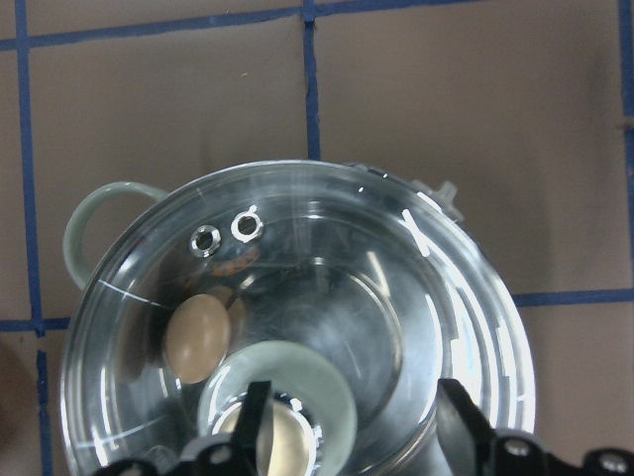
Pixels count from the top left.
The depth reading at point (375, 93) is 36.0 cm.
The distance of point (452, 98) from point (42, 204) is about 34.7 cm.
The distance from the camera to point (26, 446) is 38.6 cm.
